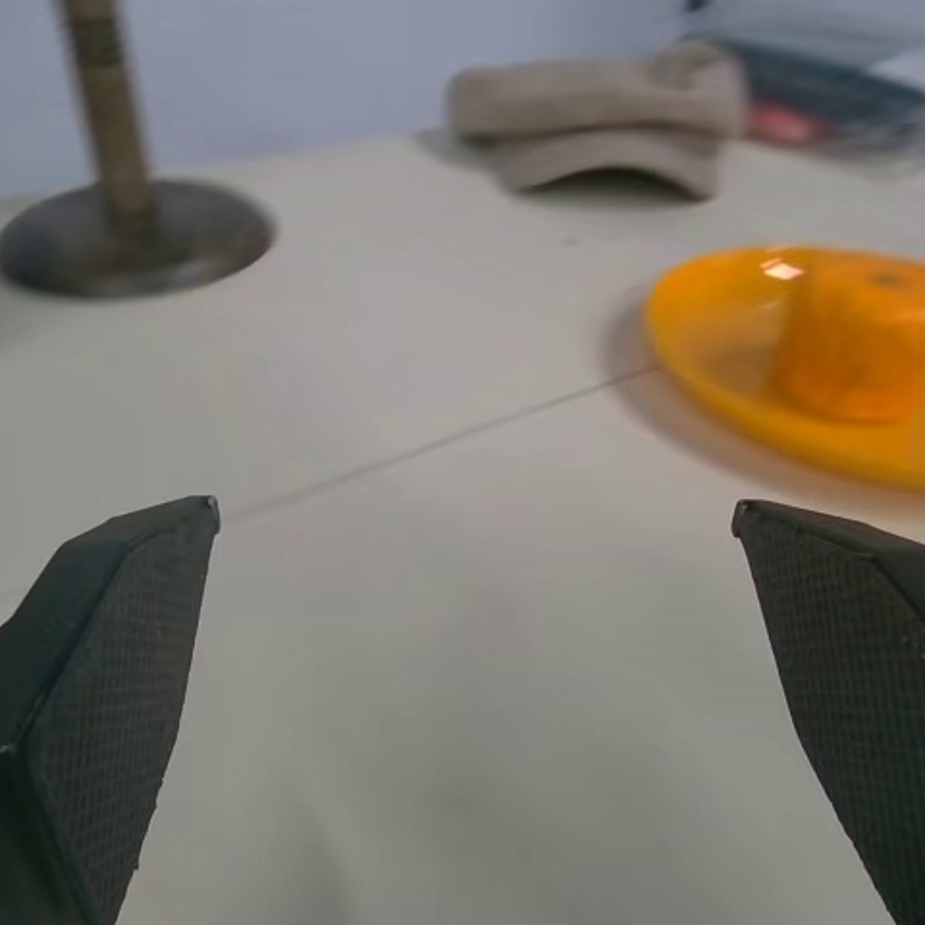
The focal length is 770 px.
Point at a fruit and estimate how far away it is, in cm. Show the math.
Position in the image: (868, 336)
Edge pixels: (845, 421), (890, 262)
Size in the image = √((890 - 845)² + (421 - 262)²) = 165 px
Real size ≈ 6.5 cm
Depth = focal length · real size / size in the image = 770 · 6.5 / 165 = 30.3 cm
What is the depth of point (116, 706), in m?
0.068
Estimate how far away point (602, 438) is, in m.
0.298
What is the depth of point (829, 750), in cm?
8.1
